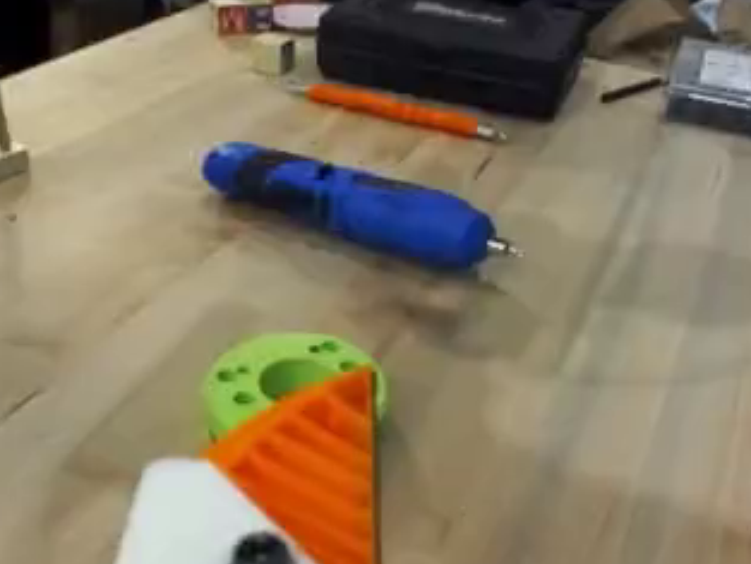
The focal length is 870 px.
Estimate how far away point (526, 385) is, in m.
0.466
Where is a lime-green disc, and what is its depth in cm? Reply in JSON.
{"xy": [277, 363], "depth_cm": 43.3}
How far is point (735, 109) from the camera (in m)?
0.787
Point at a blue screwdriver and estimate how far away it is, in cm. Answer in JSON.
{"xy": [411, 222], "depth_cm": 53.4}
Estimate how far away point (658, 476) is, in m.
0.417
